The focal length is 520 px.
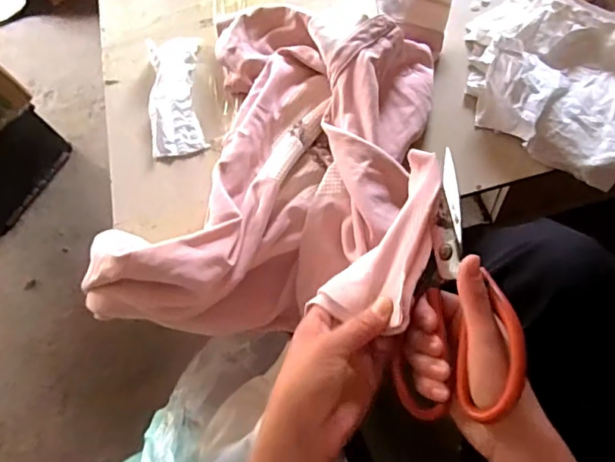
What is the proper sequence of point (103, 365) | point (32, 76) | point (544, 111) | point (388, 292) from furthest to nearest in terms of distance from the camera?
point (32, 76) → point (103, 365) → point (544, 111) → point (388, 292)

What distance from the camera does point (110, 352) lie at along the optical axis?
3.311 ft

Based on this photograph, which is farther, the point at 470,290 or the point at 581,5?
the point at 581,5

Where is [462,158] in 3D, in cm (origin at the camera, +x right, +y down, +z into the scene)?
(18.2, -8.5, 58.7)

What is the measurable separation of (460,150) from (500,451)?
346 mm

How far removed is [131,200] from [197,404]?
0.245m

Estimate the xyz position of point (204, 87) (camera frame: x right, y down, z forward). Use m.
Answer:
(-0.125, -0.179, 0.657)

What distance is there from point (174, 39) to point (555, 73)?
0.482 meters

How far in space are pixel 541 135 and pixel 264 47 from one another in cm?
35.0

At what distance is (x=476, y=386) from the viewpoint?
0.348m

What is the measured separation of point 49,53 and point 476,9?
1075 mm

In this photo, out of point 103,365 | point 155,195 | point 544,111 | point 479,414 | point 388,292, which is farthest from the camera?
point 103,365

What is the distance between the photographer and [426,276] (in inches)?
16.05

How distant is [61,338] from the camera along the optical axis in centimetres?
106.9

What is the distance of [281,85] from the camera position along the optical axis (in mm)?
622

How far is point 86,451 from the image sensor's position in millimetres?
980

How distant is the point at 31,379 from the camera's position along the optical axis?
1.073 metres

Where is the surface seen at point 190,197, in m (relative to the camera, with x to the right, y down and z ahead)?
(-0.130, -0.040, 0.618)

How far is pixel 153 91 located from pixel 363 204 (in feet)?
1.010

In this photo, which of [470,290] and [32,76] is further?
[32,76]

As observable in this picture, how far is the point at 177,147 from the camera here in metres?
0.638

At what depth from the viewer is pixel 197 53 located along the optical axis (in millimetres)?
684

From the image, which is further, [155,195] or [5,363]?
[5,363]
